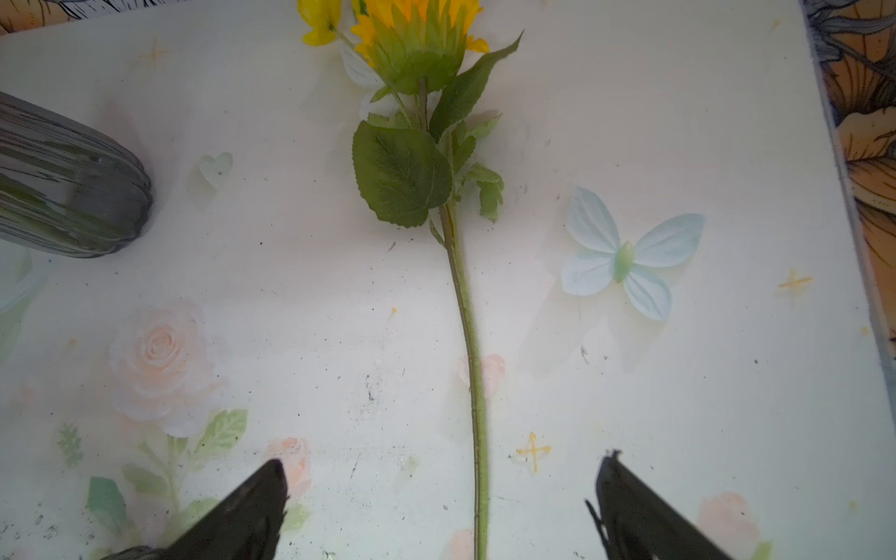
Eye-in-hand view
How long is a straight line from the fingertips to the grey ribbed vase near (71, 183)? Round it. About 0.34 meters
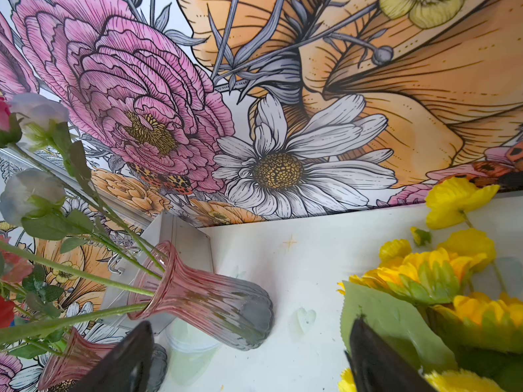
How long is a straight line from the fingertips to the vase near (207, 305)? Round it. About 0.25 meters
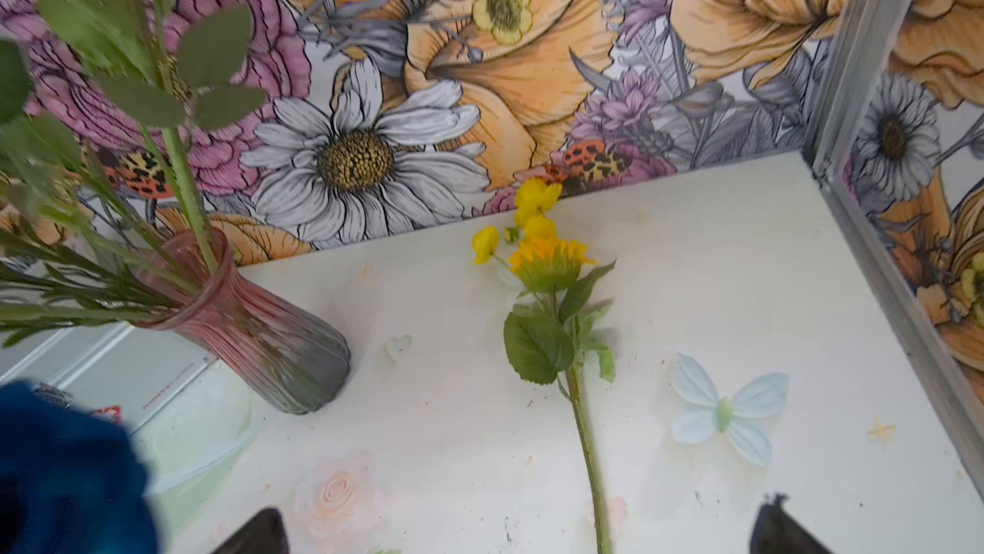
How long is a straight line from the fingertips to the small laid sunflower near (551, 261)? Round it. About 0.39 meters
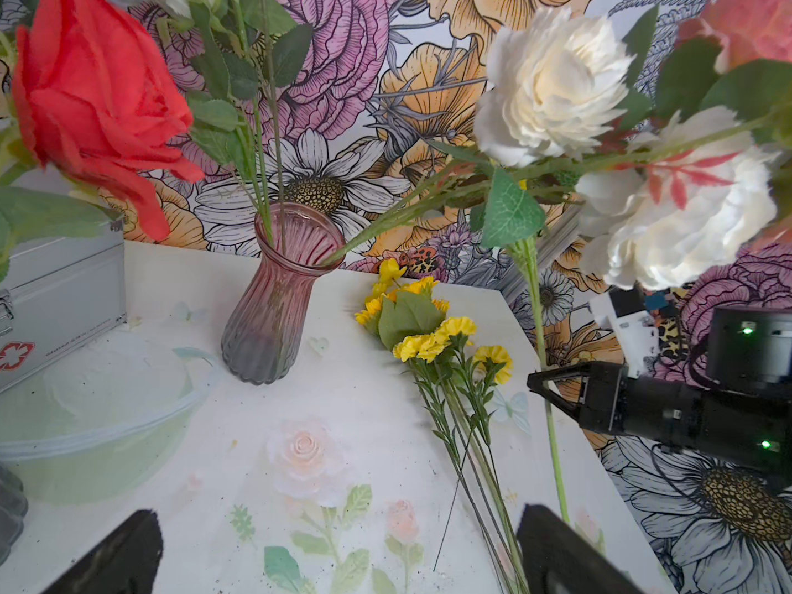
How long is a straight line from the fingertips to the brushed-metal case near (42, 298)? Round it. About 0.39 meters
